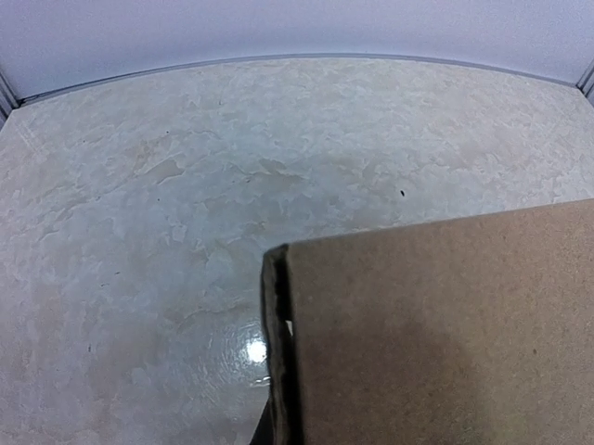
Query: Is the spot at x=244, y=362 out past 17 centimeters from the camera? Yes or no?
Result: Yes
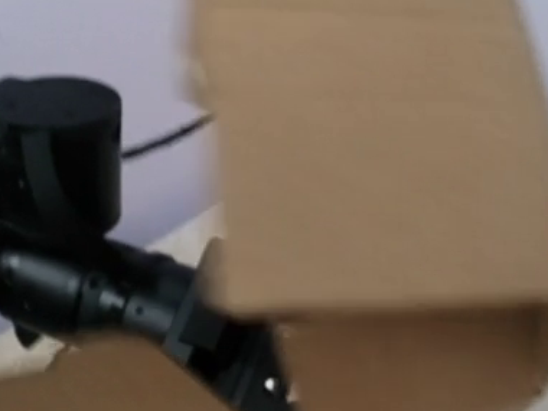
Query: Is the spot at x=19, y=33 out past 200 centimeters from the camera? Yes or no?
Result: No
